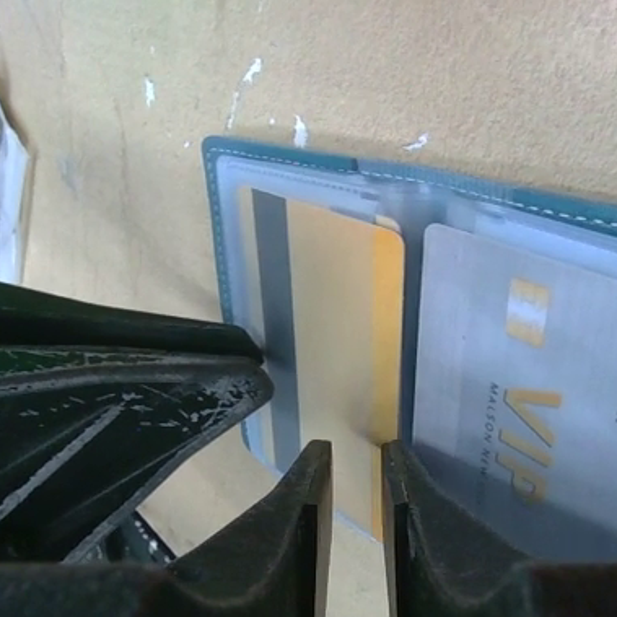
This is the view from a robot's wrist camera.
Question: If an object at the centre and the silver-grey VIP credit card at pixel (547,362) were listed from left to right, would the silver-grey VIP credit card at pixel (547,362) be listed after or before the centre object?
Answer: after

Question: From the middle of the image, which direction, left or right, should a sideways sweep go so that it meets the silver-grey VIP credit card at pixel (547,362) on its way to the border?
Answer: right

